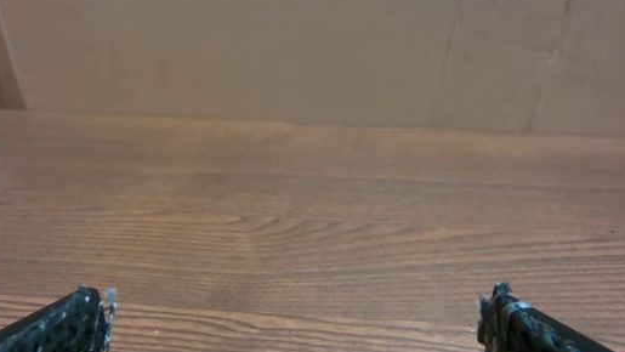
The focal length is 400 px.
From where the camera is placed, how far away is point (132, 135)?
568mm

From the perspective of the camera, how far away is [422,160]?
521 mm

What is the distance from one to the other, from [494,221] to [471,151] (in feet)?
0.531

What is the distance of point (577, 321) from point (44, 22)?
747 millimetres

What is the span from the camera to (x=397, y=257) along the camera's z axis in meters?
0.361

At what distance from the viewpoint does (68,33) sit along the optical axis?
580mm

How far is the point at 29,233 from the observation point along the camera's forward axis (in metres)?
0.372

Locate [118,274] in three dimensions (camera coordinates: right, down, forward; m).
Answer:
(-0.166, 0.084, 0.331)

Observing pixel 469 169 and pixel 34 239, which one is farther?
pixel 469 169

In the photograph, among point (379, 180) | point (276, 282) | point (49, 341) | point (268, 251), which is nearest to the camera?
point (49, 341)

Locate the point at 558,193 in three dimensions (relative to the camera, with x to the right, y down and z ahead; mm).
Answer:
(285, 20, 462)

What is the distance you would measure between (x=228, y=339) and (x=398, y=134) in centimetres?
40.4

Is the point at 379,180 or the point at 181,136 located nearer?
the point at 379,180

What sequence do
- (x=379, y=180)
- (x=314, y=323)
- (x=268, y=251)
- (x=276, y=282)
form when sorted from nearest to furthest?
(x=314, y=323)
(x=276, y=282)
(x=268, y=251)
(x=379, y=180)

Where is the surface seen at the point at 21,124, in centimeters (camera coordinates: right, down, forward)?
(-45.2, -8.0, 59.2)

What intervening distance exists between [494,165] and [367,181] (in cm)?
17.7

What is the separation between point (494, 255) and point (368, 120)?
1.024 ft

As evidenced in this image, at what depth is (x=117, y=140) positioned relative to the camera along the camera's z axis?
0.551 metres

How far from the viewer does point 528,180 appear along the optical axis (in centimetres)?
48.7

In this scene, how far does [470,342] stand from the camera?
0.287 meters

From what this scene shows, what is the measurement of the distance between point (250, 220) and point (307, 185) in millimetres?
90

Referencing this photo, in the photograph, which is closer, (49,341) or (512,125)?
(49,341)

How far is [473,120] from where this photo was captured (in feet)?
2.018
